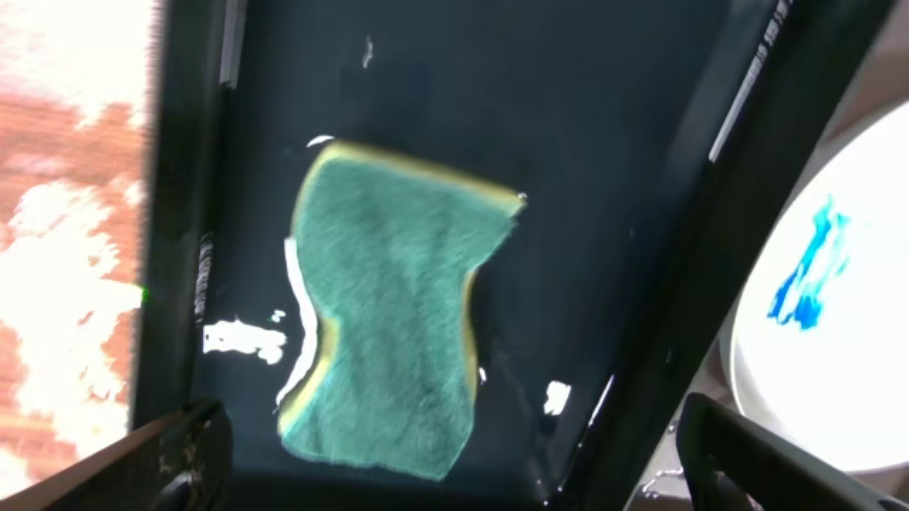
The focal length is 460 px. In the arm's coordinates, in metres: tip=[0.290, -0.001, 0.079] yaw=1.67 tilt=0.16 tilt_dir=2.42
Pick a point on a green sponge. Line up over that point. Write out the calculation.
Green sponge: at (399, 224)
Where the gripper would land: (430, 298)
Gap right in the picture ≈ -0.010 m
Gap up in the picture ≈ 0.025 m
Picture right, in the arm's axes = (cos(yaw), sin(yaw)) = (cos(1.67), sin(1.67)) = (-0.099, 0.995)
Picture up, in the arm's axes = (-sin(yaw), cos(yaw)) = (-0.995, -0.099)
Move = gap right × picture right + gap up × picture up = -0.010 × (-0.099, 0.995) + 0.025 × (-0.995, -0.099) = (-0.024, -0.012) m
Target = tip + move = (0.290, -0.001) + (-0.024, -0.012) = (0.266, -0.013) m
Length of the move = √((-0.024)² + (-0.012)²) = 0.027 m
Lined up already (within 0.02 m)? 0.027 ≥ 0.02, so no
